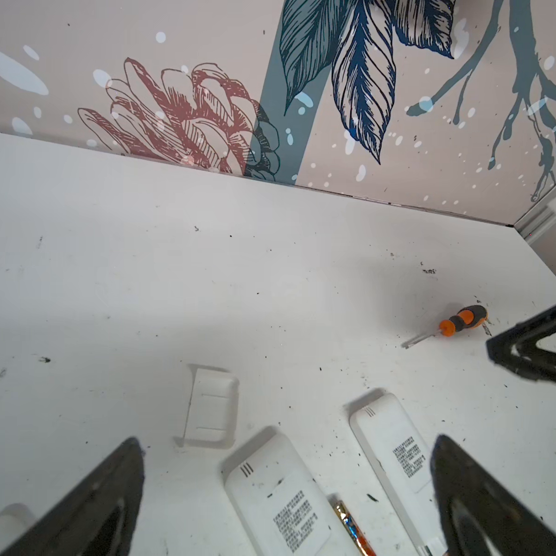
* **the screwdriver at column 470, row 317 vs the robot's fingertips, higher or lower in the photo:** higher
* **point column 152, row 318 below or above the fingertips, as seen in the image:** above
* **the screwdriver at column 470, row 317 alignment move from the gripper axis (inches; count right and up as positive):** (9.4, -5.4)
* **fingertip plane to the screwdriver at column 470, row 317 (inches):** 10.4
